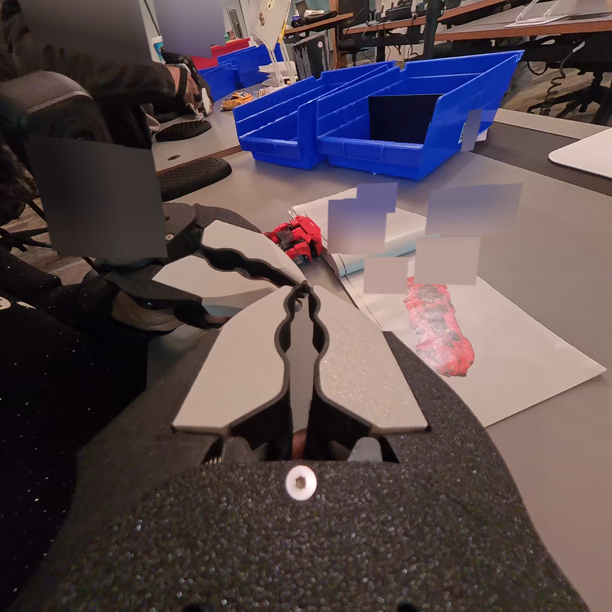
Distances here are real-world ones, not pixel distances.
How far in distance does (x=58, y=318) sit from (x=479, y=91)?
59.6cm

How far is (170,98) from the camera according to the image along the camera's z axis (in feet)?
2.312

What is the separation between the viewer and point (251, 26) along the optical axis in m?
0.877

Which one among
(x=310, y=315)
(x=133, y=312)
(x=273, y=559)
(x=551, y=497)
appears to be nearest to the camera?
(x=273, y=559)

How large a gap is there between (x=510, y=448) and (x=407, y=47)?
3.663m

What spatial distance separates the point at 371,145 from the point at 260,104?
1.119 ft

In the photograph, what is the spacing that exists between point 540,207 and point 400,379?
1.244 ft

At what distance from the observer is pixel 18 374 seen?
17.6cm

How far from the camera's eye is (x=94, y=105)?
136 mm

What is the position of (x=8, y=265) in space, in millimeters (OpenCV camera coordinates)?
(-274, -37, 236)

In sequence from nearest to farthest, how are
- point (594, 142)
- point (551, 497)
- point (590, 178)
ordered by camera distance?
point (551, 497) → point (590, 178) → point (594, 142)

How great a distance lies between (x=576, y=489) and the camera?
0.148 metres

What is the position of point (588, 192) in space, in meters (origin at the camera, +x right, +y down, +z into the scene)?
(0.351, -0.142, 0.320)

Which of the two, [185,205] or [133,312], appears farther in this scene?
[133,312]

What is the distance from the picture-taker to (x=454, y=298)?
249 mm

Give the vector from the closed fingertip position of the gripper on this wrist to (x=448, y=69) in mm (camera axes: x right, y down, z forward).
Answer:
(275, -447, 349)

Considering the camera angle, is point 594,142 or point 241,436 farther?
point 594,142

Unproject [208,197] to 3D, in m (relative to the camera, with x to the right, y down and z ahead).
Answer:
(-0.193, -0.216, 0.510)

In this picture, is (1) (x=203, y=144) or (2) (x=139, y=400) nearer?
(2) (x=139, y=400)

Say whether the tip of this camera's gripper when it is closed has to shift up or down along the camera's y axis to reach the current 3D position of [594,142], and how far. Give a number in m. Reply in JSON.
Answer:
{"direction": "up", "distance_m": 0.239}

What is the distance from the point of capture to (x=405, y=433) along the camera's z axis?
6.4cm

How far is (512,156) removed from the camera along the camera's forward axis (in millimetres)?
411

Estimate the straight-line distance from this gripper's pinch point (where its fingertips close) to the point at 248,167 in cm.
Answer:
54.4

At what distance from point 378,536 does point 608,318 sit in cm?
29.0

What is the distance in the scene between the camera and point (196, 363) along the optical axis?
8.1cm

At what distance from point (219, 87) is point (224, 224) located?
56.76 inches

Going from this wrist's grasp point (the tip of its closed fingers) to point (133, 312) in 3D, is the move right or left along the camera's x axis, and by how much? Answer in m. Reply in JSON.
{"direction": "left", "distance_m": 0.145}
